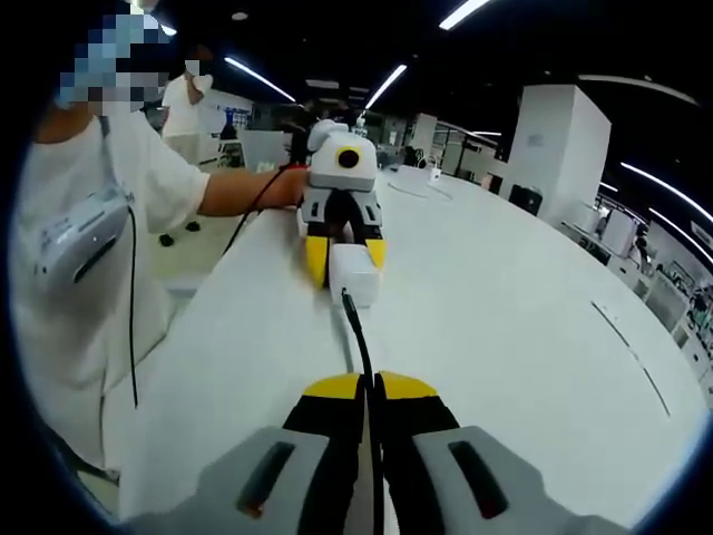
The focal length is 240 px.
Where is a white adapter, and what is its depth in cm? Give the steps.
Pixel: (352, 270)
Opposite edges: (329, 275), (379, 275)
Size in pixels = 379 - 329 = 50 px
True size: about 4.0 cm
Depth = focal length * true size / size in pixels = 240 * 4.0 / 50 = 19.2 cm
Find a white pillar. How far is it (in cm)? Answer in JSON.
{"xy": [555, 166], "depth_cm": 190.7}
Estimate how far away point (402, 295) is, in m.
0.219
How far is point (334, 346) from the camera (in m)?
0.155
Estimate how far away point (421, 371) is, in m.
0.147
